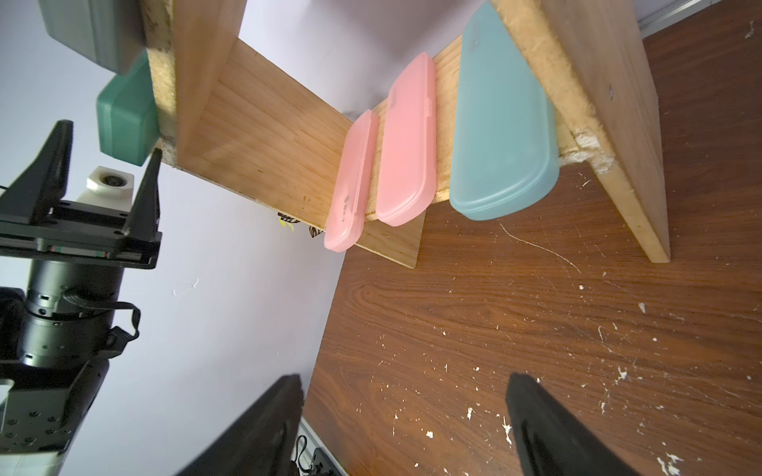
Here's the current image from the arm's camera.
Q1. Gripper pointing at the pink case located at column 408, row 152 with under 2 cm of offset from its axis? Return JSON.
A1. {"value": false}

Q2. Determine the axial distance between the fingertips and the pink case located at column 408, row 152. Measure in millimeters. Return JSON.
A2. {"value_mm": 218}

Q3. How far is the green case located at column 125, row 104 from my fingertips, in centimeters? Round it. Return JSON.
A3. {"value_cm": 30}

